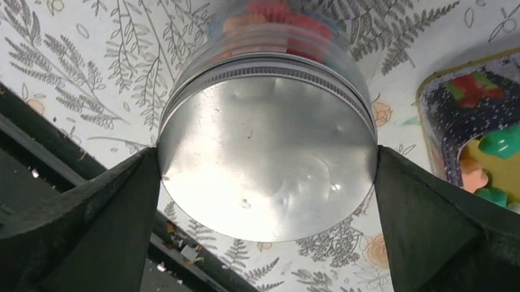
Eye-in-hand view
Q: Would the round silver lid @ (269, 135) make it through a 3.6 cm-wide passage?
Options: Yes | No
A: No
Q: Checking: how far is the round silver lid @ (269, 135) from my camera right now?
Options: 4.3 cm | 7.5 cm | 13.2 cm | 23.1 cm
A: 13.2 cm
